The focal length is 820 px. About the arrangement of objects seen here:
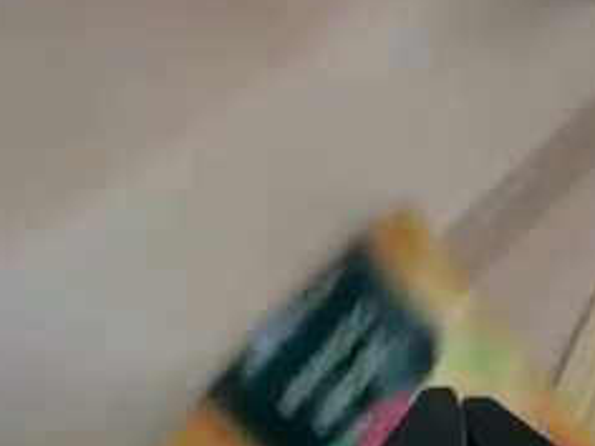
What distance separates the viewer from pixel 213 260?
0.461 feet

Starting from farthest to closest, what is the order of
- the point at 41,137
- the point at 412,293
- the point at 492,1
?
1. the point at 492,1
2. the point at 412,293
3. the point at 41,137

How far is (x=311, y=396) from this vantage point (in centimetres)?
14.3

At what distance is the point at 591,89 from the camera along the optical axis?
18.8 centimetres

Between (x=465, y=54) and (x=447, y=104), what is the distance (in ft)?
0.04

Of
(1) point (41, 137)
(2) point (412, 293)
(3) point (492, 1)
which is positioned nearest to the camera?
(1) point (41, 137)

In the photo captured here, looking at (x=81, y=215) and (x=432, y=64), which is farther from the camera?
(x=432, y=64)

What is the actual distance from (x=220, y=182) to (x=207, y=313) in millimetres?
23

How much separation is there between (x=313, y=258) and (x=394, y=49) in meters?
0.05

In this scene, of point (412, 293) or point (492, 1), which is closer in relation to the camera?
point (412, 293)

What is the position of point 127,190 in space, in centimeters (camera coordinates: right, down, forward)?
(-2.7, -0.5, 13.7)

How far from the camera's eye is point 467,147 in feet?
0.55

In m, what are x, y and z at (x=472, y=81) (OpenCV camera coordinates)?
(0.037, -0.030, 0.173)

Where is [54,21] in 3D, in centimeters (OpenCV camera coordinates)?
(-3.8, -3.1, 13.6)

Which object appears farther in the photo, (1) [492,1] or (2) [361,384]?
(1) [492,1]

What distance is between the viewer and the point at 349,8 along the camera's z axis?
0.531 feet

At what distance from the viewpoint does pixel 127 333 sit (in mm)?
132

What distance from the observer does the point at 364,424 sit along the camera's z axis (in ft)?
0.48

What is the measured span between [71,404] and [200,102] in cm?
5.4

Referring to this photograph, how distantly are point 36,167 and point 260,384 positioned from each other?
5.0 centimetres

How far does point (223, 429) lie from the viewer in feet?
0.45

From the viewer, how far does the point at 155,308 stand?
135 mm
